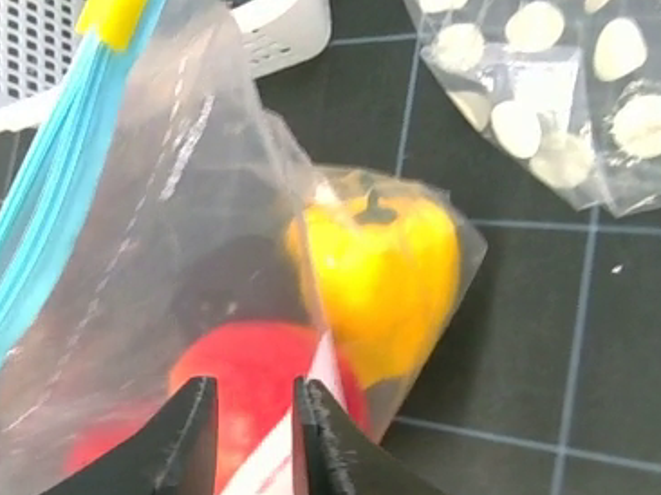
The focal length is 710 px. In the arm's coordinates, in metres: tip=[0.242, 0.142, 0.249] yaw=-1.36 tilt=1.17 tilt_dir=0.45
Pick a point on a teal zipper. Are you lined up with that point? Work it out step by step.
Teal zipper: at (27, 250)
Where the gripper would land, going straight down: (490, 446)
Offset right in the picture ≈ -0.046 m
Offset up in the picture ≈ 0.033 m
Picture right, in the arm's axes = (cos(yaw), sin(yaw)) = (cos(-1.36), sin(-1.36)) = (0.209, -0.978)
Picture up, in the arm's axes = (-sin(yaw), cos(yaw)) = (0.978, 0.209)
Move = offset right × picture right + offset up × picture up = -0.046 × (0.209, -0.978) + 0.033 × (0.978, 0.209) = (0.023, 0.052) m
Target = tip + move = (0.242, 0.142) + (0.023, 0.052) = (0.265, 0.194) m
Distance to move = √(0.023² + 0.052²) = 0.057 m
Lined up (within 0.02 m)? 0.057 ≥ 0.02, so no
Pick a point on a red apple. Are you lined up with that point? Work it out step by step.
Red apple: at (255, 358)
Where the gripper would land, going straight down: (490, 446)
Offset right in the picture ≈ -0.033 m
Offset up in the picture ≈ 0.020 m
Picture right, in the arm's axes = (cos(yaw), sin(yaw)) = (cos(-1.36), sin(-1.36)) = (0.209, -0.978)
Picture up, in the arm's axes = (-sin(yaw), cos(yaw)) = (0.978, 0.209)
Move = offset right × picture right + offset up × picture up = -0.033 × (0.209, -0.978) + 0.020 × (0.978, 0.209) = (0.013, 0.036) m
Target = tip + move = (0.242, 0.142) + (0.013, 0.036) = (0.255, 0.178) m
Distance to move = √(0.013² + 0.036²) = 0.038 m
Lined up (within 0.02 m)? 0.038 ≥ 0.02, so no
